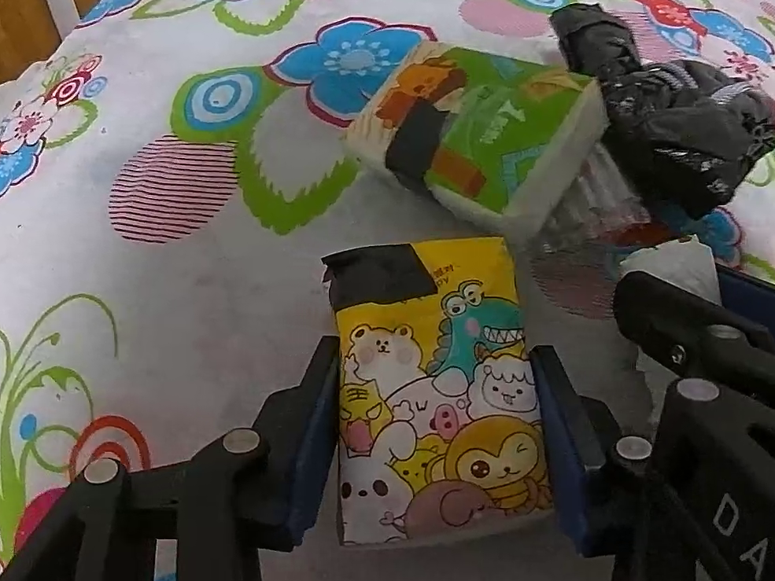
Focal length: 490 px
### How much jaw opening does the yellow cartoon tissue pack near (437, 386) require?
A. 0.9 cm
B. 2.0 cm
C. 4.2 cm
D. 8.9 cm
C. 4.2 cm

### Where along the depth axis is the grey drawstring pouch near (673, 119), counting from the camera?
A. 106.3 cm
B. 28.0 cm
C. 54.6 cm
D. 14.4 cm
D. 14.4 cm

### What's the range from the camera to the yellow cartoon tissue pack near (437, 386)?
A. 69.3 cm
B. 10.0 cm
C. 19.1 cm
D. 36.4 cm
B. 10.0 cm

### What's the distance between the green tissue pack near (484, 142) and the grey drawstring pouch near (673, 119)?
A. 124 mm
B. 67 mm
B. 67 mm

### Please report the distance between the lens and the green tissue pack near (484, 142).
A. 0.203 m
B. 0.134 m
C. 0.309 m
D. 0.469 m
B. 0.134 m

